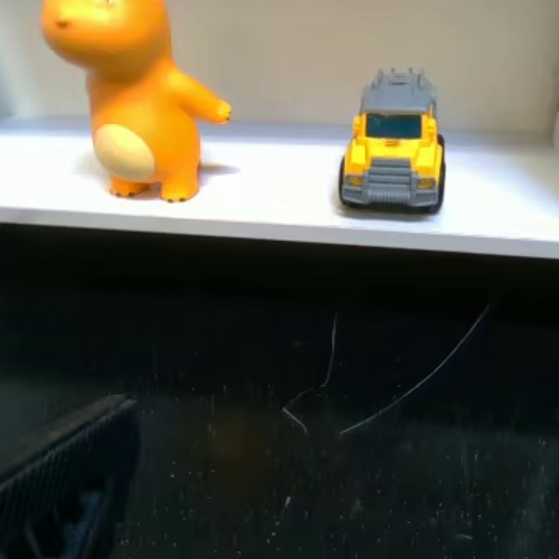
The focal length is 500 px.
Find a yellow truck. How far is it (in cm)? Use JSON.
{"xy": [393, 156], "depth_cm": 28.4}
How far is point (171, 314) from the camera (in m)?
0.379
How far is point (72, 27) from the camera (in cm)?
25.5
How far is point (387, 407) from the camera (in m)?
0.300
